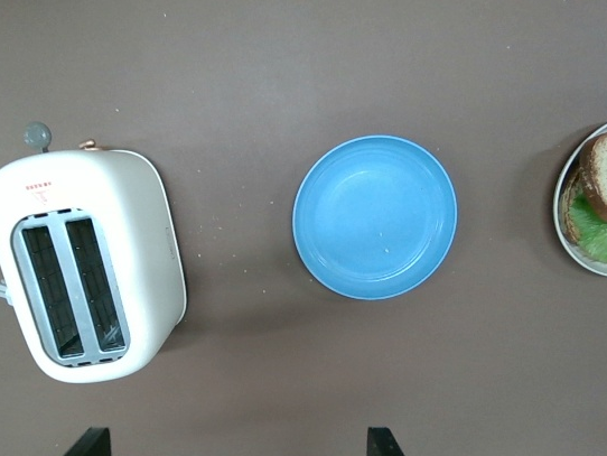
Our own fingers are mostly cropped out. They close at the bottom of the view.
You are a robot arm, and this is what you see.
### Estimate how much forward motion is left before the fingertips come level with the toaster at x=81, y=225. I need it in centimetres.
26.3 cm.

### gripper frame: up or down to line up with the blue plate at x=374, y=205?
Up.

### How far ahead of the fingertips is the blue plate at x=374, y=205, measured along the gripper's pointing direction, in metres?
0.385 m.

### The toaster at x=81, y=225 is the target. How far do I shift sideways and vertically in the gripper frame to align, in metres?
Left by 0.171 m, up by 0.085 m.

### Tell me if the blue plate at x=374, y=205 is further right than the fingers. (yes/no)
Yes.

